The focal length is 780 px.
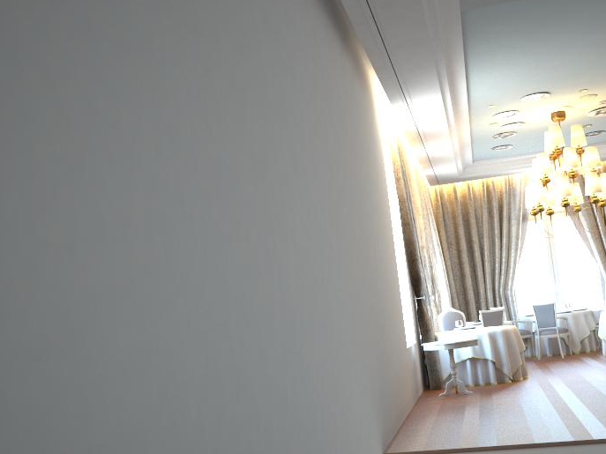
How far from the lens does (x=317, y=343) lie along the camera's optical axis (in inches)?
202

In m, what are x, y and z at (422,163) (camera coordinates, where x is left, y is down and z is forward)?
(-2.34, -1.24, 15.38)

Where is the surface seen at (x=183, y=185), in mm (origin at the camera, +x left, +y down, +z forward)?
(473, -164, 3101)

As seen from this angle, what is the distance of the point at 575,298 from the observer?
949 inches

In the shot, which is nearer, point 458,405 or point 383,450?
point 383,450

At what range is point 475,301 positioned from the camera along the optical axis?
1823 centimetres

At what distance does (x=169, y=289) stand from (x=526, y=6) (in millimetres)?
6710

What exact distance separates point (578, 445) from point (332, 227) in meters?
2.97

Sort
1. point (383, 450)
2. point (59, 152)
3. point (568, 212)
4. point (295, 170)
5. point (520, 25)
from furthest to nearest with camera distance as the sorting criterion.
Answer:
point (568, 212) > point (520, 25) > point (383, 450) > point (295, 170) > point (59, 152)

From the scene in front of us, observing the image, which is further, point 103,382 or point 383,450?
point 383,450

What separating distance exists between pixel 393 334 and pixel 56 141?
7554 mm

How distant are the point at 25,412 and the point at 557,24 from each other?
846 cm

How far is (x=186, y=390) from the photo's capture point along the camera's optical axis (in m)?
2.83

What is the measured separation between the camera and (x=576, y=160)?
12661mm

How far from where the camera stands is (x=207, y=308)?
3.17 metres

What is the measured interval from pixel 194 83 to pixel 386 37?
195 inches

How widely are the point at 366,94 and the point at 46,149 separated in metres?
8.05

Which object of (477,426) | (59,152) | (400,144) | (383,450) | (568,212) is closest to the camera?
(59,152)

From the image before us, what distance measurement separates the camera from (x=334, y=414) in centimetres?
535

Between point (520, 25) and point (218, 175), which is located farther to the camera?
point (520, 25)

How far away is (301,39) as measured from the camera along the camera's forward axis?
602 centimetres

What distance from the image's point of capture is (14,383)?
1.82 m

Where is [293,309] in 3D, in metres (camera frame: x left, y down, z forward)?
(0.06, 0.49, 4.59)
